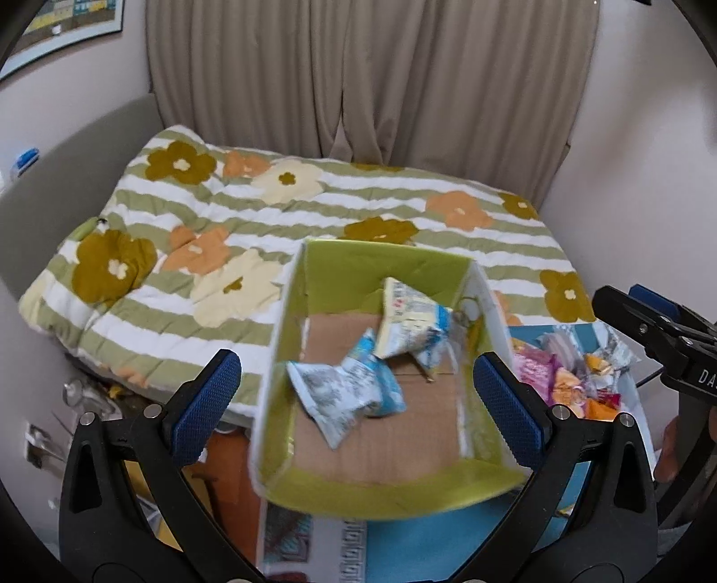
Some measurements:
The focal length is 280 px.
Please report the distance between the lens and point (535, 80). About 34.7 inches from the camera.
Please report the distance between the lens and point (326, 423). About 11.1 inches from the camera.
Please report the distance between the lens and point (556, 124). About 39.5 inches from the camera.
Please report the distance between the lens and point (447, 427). About 12.5 inches from the camera.
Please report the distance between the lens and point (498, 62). About 34.3 inches from the camera.
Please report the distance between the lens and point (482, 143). About 47.1 inches from the camera.
